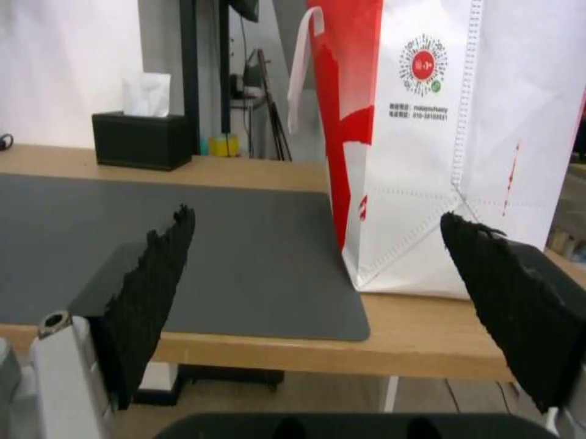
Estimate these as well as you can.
Operator: Find the depth of the surface at (35, 90). I need it in metres. Return JSON.
Robot: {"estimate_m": 0.878}
Operator: Find the depth of the surface at (200, 225). I need it in metres. Return JSON.
Robot: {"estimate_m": 0.493}
Operator: Find the depth of the surface at (420, 389). I need it in metres. Return JSON.
Robot: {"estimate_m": 1.230}
Operator: Find the depth of the surface at (538, 269). I need it in metres. Return JSON.
Robot: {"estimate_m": 0.085}
Operator: Find the depth of the surface at (228, 216). I need it in metres. Return JSON.
Robot: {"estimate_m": 0.532}
Operator: Find the depth of the surface at (161, 286). I need it in metres. Return JSON.
Robot: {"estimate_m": 0.097}
